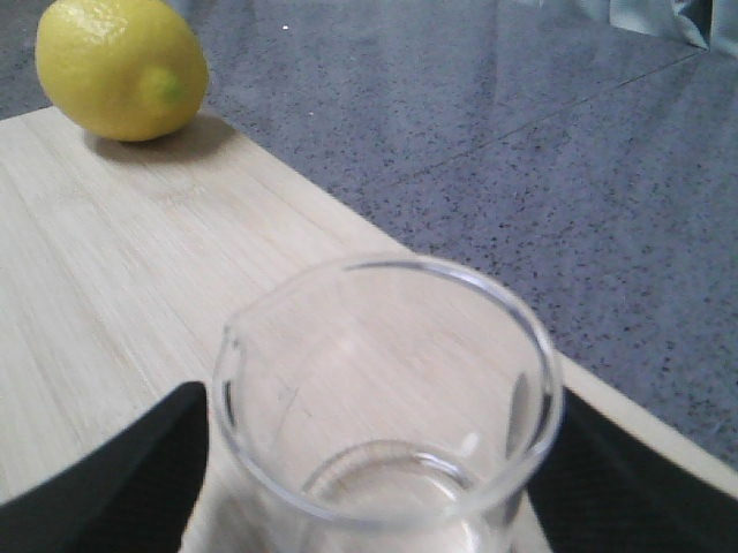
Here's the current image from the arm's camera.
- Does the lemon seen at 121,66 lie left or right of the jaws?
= left
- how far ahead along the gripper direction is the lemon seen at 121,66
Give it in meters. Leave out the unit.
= 0.138
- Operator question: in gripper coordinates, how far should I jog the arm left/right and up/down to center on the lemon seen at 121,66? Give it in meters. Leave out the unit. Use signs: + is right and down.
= (-0.097, -0.065)
